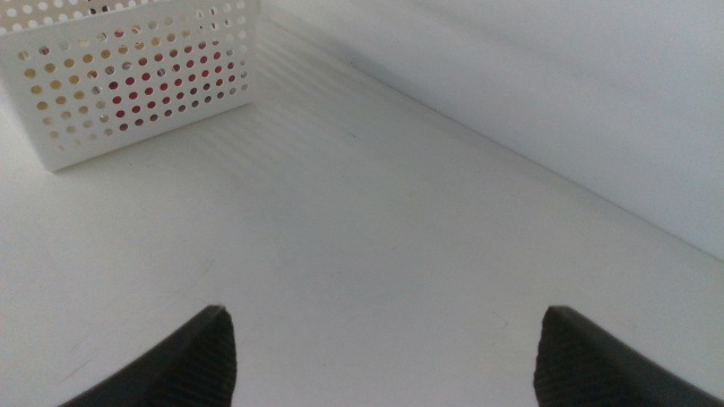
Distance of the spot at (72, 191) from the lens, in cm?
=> Maybe 47.9 centimetres.
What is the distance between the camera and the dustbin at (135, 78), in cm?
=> 48.1 centimetres from the camera.
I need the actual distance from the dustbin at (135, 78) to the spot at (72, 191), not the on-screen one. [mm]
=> Just about 120 millimetres.
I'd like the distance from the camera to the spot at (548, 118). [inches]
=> The depth is 21.6 inches.
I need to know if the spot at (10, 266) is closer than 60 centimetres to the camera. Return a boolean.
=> true
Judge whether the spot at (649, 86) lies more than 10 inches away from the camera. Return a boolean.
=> true
